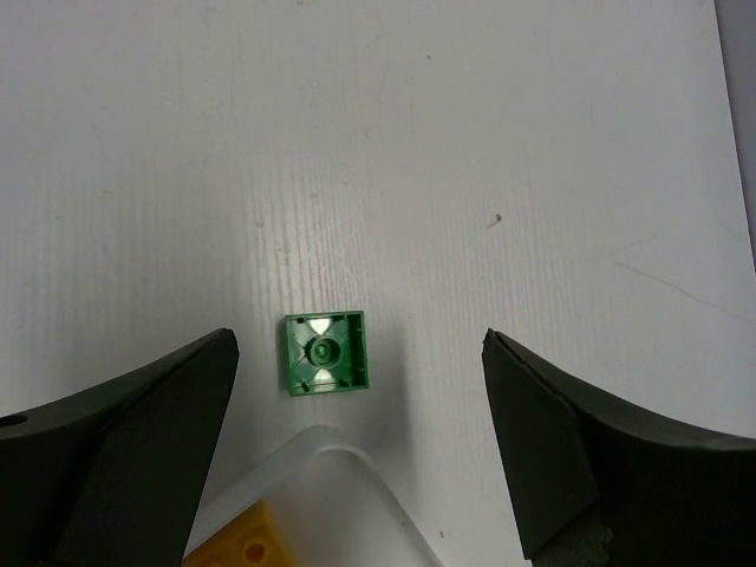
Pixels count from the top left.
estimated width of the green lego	1.3 inches
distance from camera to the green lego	7.8 inches
